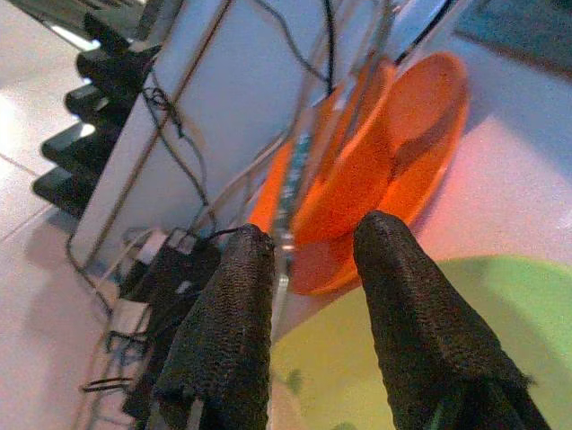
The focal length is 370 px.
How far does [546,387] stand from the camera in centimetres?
10.2

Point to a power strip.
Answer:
(171,309)

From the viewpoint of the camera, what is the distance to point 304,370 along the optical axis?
0.208 meters

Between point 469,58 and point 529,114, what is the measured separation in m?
0.113

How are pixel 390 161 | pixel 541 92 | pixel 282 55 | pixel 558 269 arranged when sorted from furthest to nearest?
pixel 282 55, pixel 390 161, pixel 541 92, pixel 558 269

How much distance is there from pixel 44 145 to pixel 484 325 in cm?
64.6

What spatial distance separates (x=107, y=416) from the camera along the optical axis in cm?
51.2

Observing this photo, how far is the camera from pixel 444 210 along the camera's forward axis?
202 mm

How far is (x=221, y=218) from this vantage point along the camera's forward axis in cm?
54.8

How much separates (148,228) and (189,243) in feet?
0.348

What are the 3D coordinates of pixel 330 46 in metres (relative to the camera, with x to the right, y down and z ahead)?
(0.044, -0.163, 0.349)

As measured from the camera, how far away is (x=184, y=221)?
0.568 metres

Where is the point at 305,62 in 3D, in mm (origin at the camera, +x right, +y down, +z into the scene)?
(22, -167, 396)

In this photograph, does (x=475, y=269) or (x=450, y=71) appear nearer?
(x=475, y=269)

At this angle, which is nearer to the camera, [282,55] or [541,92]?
[541,92]

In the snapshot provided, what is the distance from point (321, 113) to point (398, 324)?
282 millimetres

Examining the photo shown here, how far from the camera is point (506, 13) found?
0.264 metres

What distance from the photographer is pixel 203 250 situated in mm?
530
